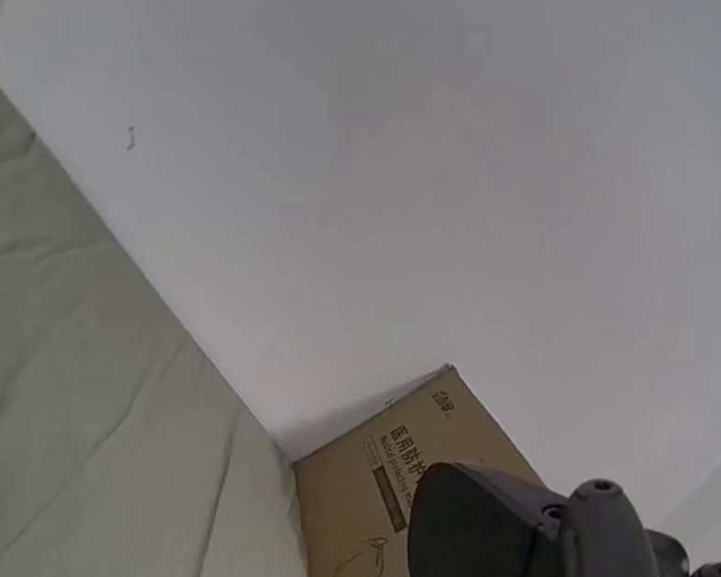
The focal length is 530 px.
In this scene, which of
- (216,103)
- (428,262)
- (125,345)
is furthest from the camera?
(428,262)

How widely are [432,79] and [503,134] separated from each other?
22.3 centimetres

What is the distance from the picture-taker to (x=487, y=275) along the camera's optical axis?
4.415 ft

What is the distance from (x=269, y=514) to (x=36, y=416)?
61.6cm

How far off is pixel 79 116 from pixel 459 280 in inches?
38.12

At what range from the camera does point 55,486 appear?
43.3cm

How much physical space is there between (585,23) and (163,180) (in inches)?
44.52

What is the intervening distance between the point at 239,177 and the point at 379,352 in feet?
1.816

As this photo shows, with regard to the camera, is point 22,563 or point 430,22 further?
point 430,22

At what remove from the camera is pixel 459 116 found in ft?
3.926

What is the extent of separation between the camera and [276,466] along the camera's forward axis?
1.207 meters

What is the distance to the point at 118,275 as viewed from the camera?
3.068 ft

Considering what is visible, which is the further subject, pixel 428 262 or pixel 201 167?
pixel 428 262

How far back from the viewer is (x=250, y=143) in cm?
108.0

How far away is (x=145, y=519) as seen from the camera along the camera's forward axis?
1.838 ft

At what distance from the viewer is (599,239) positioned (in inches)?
55.57

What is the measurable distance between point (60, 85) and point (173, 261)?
463 mm

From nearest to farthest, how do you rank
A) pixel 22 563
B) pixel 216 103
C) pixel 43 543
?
pixel 22 563 < pixel 43 543 < pixel 216 103

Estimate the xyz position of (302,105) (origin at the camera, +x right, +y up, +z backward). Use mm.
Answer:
(-109, 388, -1086)

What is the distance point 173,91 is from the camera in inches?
39.23

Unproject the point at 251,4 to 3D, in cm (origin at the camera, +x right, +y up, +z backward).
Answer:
(-19.3, 59.3, -98.7)

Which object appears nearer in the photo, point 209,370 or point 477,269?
point 209,370

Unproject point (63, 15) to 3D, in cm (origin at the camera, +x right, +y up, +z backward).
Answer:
(-58.1, 57.8, -87.0)
